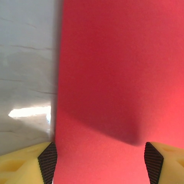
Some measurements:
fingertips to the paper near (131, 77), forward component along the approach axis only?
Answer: Approximately 2.2 centimetres.
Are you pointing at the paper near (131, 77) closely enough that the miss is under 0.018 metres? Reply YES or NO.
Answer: NO.
